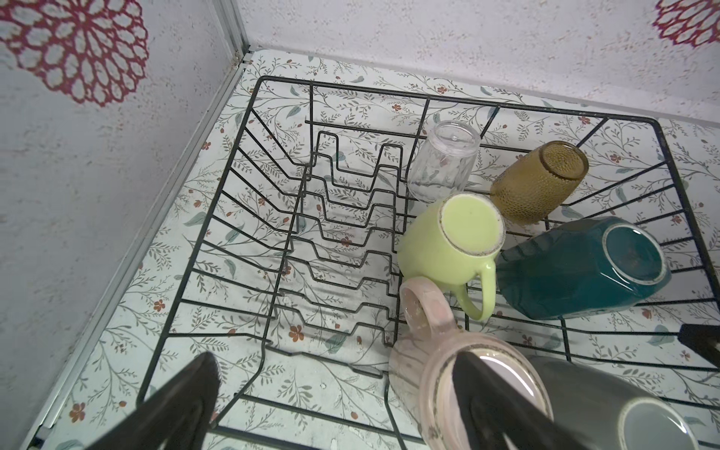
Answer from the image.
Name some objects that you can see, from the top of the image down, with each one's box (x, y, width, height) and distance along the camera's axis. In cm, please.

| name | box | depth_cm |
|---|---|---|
| black wire dish rack | [138, 76, 582, 372] | 33.2 |
| clear glass | [407, 121, 73, 82] | 30.0 |
| amber glass | [490, 141, 99, 84] | 28.3 |
| light green mug | [398, 192, 107, 128] | 21.1 |
| teal cup | [496, 217, 175, 103] | 20.5 |
| pink mug | [389, 277, 164, 173] | 17.3 |
| gray cup | [528, 357, 171, 93] | 16.5 |

